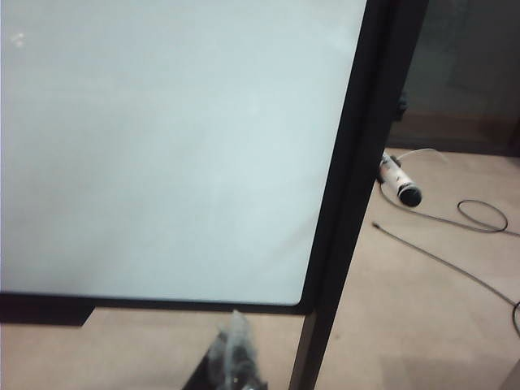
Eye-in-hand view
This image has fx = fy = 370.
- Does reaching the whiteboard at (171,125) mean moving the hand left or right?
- Left.
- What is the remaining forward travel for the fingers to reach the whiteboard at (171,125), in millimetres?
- Approximately 206 millimetres.
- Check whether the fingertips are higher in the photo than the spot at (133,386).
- Yes.
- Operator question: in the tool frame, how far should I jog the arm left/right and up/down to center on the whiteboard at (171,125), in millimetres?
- 67 millimetres left / 22 millimetres down.
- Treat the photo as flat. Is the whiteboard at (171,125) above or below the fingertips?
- Above.
